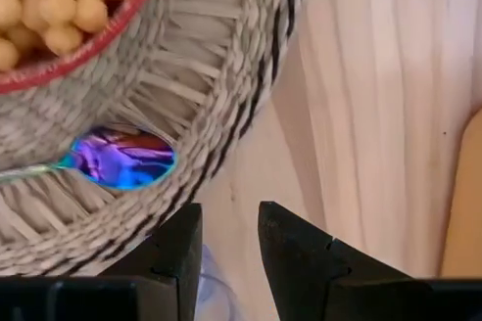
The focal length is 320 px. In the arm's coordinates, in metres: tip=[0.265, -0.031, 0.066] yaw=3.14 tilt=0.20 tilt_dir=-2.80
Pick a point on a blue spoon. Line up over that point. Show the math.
Blue spoon: at (121, 159)
Going straight down, the gripper lands at: (198, 151)
Error right in the image ≈ -0.041 m
Error up in the image ≈ 0.004 m
Image right, in the arm's axes = (cos(yaw), sin(yaw)) = (cos(3.14), sin(3.14)) = (-1.000, 0.002)
Image up, in the arm's axes = (-sin(yaw), cos(yaw)) = (-0.002, -1.000)
Move = error right * image right + error up * image up = -0.041 * (-1.000, 0.002) + 0.004 * (-0.002, -1.000) = (0.041, -0.004) m
Goal = tip + move = (0.265, -0.031) + (0.041, -0.004) = (0.306, -0.035) m
Length of the move = sqrt(0.041^2 + (-0.004)^2) = 0.041 m
Lined up before moving (within 0.02 m)? 0.041 >= 0.02, so no
